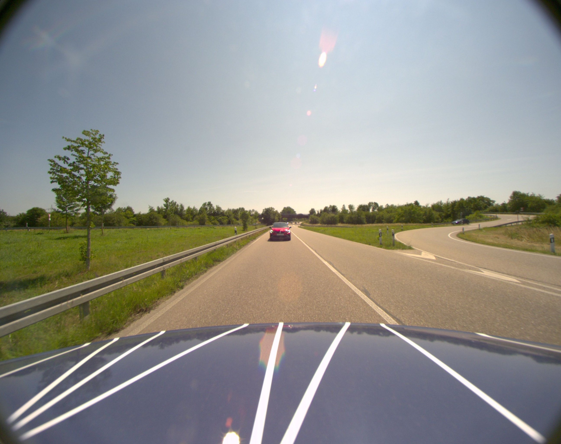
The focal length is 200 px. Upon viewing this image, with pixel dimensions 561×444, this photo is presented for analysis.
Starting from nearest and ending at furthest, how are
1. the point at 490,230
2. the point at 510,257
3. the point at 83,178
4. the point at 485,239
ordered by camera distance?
the point at 83,178 < the point at 510,257 < the point at 485,239 < the point at 490,230

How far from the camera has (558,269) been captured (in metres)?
6.75

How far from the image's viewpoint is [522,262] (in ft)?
26.2

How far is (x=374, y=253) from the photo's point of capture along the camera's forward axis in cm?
1015

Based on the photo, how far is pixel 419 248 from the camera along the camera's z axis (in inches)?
465

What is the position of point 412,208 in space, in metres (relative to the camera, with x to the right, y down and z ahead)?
(43.58, -5.17, 65.77)

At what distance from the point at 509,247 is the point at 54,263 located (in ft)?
86.3

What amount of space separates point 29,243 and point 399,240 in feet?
93.1

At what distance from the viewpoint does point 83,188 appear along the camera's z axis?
22.5ft

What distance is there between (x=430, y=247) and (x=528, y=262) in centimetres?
460

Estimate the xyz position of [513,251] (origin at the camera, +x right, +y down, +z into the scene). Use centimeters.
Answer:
(1387, 161, 1180)

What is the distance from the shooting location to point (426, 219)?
7457cm

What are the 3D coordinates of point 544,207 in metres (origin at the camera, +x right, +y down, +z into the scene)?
(87.22, -5.55, 65.28)

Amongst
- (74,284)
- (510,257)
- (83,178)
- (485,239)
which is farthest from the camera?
(485,239)

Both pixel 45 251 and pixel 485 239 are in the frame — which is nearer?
pixel 45 251

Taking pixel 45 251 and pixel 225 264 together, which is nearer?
pixel 225 264

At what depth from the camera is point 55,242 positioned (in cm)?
1474

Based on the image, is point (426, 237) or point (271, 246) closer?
point (271, 246)

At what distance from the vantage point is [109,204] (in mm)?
6846

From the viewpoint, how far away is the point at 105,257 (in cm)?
978

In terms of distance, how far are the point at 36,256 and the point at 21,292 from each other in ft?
21.5

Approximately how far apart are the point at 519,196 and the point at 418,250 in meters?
108

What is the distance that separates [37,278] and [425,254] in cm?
1539
